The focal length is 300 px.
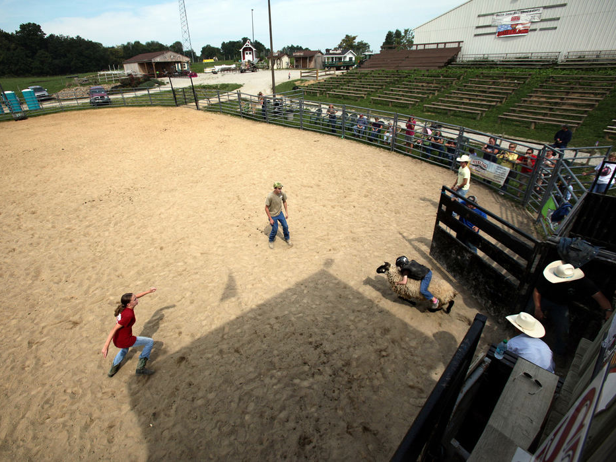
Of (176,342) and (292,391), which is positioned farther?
(176,342)

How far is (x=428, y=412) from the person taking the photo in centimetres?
147

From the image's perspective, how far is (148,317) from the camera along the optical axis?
5.41m

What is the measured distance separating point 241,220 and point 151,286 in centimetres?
313

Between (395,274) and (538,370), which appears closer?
(538,370)

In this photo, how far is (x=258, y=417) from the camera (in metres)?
3.84

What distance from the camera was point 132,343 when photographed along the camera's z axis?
4.33 meters

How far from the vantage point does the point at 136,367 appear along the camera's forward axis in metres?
4.40

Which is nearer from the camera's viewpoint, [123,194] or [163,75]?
[123,194]

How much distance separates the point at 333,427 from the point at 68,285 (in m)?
6.06

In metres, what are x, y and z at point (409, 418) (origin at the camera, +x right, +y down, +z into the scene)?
(1.23, 2.30, 3.77)

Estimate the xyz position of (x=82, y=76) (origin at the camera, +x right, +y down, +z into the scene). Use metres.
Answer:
(-49.67, -34.00, 64.62)

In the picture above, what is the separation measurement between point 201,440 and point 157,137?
16.6m

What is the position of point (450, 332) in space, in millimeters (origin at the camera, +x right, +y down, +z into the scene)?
(2258, 1622, 4908)

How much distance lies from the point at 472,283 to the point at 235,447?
465 centimetres

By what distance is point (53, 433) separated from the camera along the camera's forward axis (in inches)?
147

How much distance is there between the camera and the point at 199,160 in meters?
13.1

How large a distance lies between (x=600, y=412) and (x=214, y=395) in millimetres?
4153

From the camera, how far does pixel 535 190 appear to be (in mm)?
8606

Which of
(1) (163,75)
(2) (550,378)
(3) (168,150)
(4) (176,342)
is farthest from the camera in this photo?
(1) (163,75)

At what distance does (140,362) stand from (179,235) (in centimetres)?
399

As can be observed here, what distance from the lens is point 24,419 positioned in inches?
154

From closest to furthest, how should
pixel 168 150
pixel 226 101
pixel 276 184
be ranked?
pixel 276 184
pixel 168 150
pixel 226 101
